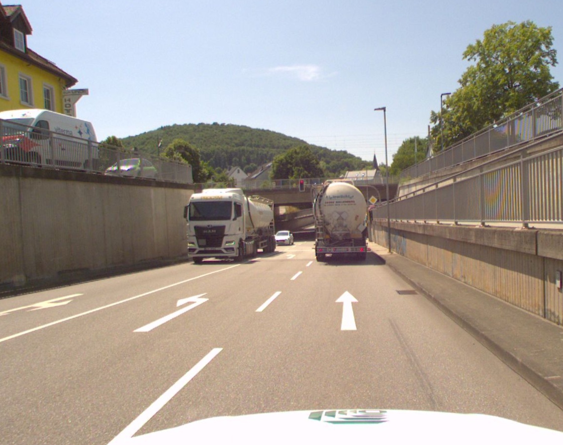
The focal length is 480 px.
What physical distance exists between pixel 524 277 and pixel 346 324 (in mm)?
2951

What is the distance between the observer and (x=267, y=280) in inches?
600

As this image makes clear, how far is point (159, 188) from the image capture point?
2665 centimetres

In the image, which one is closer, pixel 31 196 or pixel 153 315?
pixel 153 315

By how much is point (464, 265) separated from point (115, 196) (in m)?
15.7

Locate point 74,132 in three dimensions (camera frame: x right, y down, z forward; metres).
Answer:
(-7.93, -3.49, 20.17)

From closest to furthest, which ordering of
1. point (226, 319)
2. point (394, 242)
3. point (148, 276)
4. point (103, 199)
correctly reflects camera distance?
point (226, 319)
point (148, 276)
point (103, 199)
point (394, 242)

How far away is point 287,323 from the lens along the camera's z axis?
8086 millimetres

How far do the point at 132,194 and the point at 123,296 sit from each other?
1175 cm

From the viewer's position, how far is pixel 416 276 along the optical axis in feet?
44.2

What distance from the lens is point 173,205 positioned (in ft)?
94.6

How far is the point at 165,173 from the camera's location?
91.8ft

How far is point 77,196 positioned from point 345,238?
1100cm

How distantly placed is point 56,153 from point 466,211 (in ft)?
48.6

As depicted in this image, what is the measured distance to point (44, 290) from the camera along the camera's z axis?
14.5 m

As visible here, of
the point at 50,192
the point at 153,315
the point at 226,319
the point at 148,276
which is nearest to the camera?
the point at 226,319

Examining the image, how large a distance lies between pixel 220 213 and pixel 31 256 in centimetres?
1219

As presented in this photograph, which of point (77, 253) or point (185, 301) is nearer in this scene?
point (185, 301)

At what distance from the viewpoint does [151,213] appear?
25.4m

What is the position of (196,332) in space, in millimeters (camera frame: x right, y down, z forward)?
(-1241, 1662, 7560)

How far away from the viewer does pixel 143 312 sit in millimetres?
9770

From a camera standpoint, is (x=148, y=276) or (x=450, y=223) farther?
(x=148, y=276)

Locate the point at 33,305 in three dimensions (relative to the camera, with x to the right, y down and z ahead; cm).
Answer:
(-534, 180, 1136)
